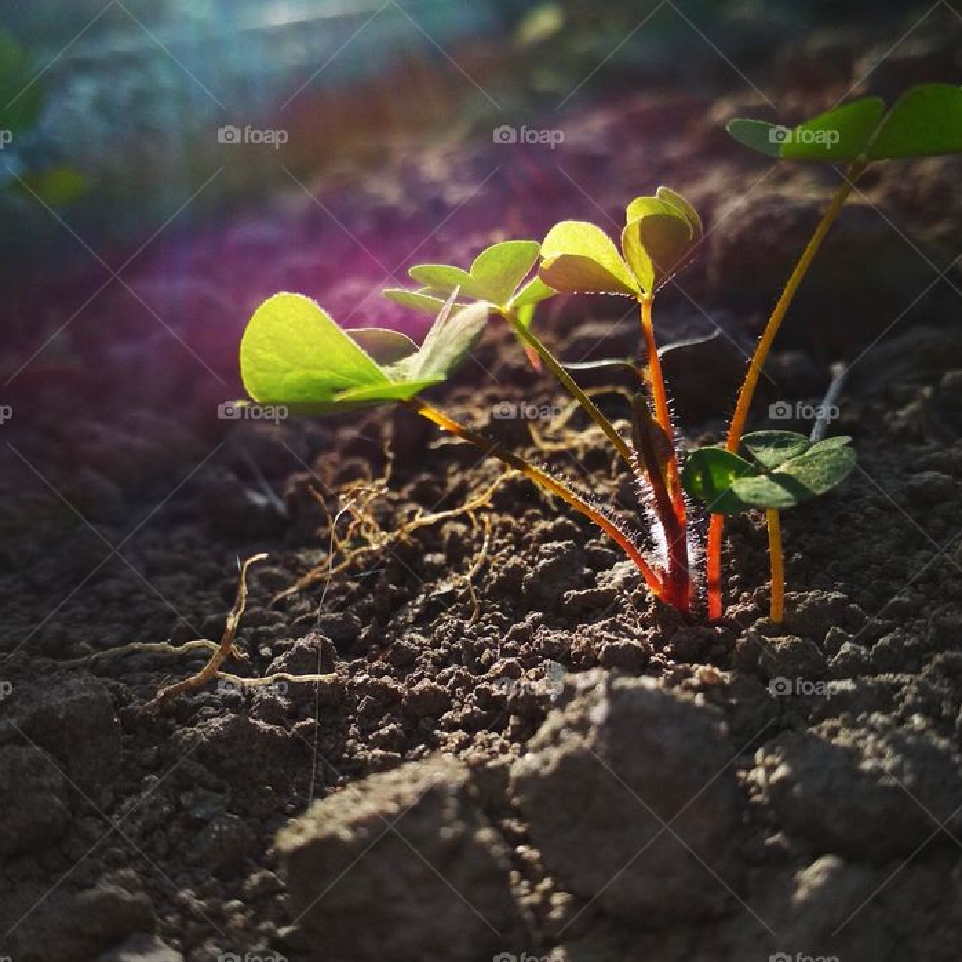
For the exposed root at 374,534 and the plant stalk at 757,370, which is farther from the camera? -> exposed root
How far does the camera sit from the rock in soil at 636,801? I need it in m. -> 0.161
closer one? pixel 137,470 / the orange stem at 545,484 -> orange stem at 545,484
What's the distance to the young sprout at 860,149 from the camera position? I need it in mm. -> 171
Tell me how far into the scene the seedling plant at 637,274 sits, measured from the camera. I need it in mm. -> 182
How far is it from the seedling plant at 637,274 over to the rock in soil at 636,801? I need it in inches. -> 2.3
